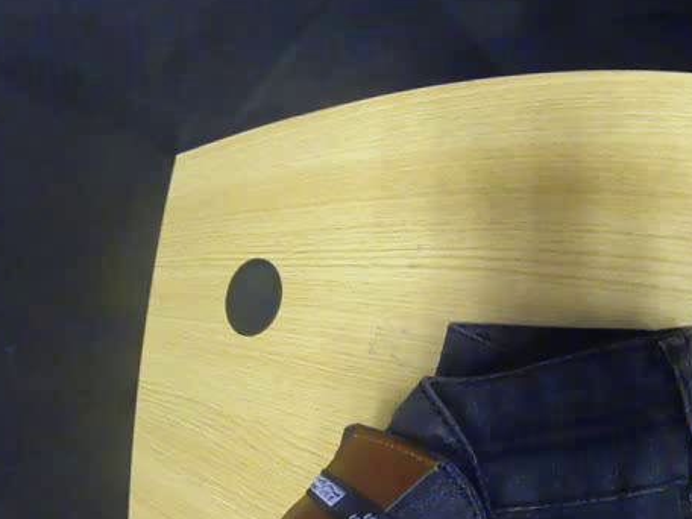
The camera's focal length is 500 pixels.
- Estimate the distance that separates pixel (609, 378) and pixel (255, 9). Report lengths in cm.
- approximately 50.8 centimeters
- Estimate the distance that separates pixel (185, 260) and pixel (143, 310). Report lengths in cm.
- approximately 7.5 centimeters
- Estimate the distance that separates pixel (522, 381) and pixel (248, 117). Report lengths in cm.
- approximately 44.9 centimeters
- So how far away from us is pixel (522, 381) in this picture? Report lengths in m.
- approximately 0.180 meters
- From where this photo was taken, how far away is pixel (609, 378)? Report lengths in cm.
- approximately 16.5 centimeters
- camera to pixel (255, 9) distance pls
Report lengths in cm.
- approximately 46.6 centimeters
